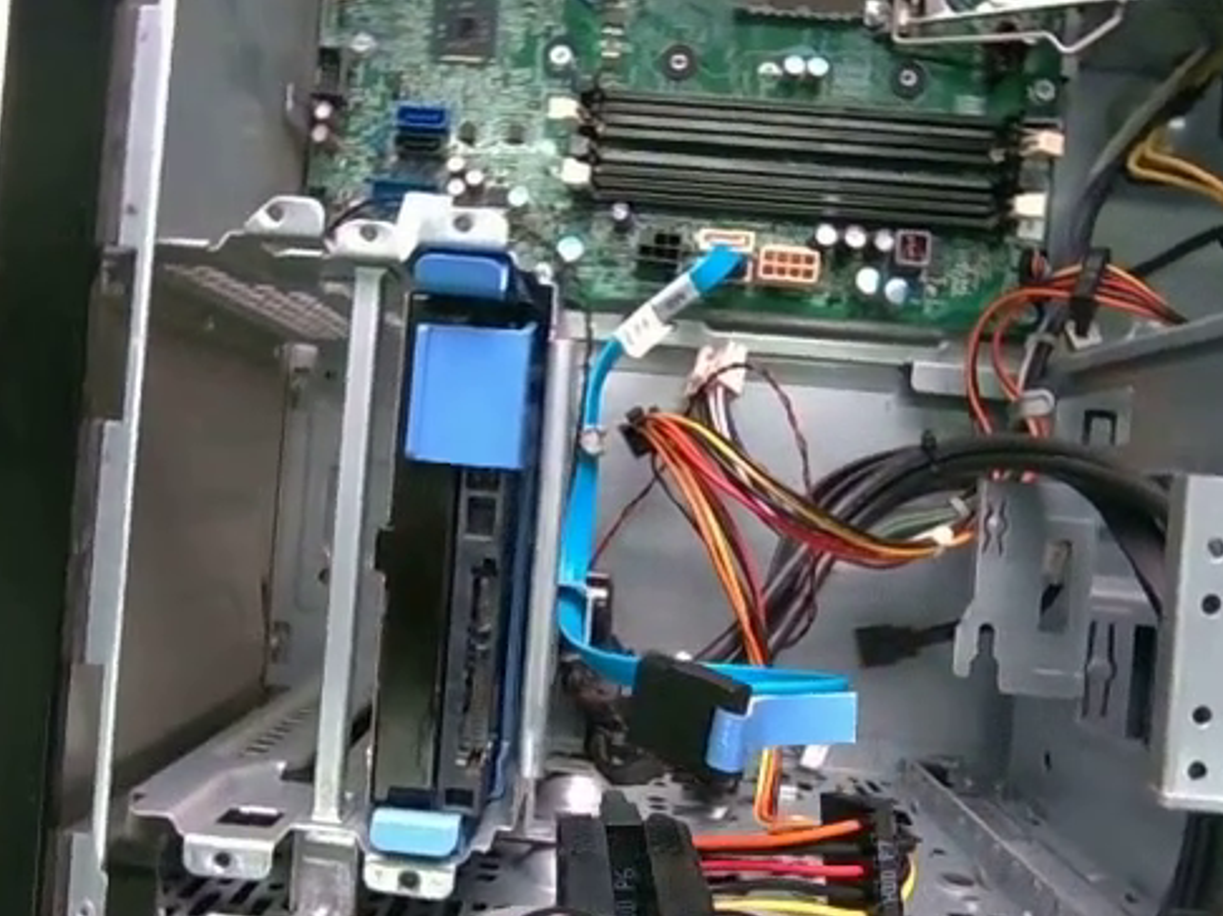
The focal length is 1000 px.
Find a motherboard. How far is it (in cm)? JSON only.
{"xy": [635, 54], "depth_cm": 32.8}
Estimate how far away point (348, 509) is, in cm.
19.2
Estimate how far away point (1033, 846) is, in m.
0.276
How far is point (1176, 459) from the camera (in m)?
0.241
